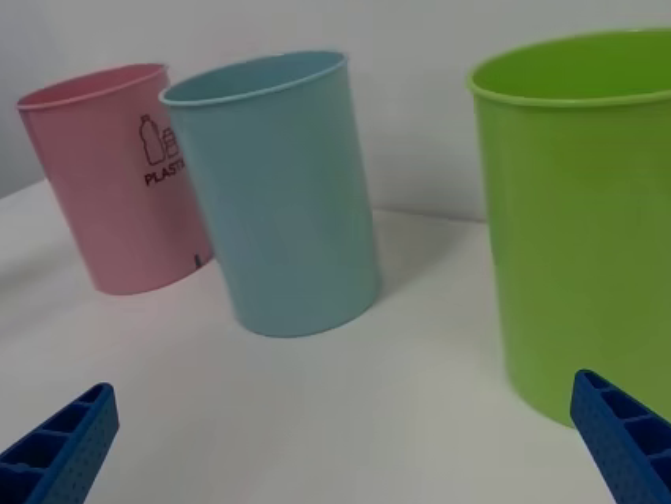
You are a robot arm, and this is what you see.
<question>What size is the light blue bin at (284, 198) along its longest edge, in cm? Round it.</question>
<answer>approximately 26 centimetres</answer>
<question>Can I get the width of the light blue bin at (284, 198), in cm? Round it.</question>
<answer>approximately 14 centimetres</answer>
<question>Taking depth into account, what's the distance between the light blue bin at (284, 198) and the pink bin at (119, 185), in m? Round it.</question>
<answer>approximately 0.23 metres</answer>
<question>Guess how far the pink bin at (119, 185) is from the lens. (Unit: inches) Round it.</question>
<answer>approximately 24 inches</answer>
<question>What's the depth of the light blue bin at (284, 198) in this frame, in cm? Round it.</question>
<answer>approximately 48 centimetres</answer>
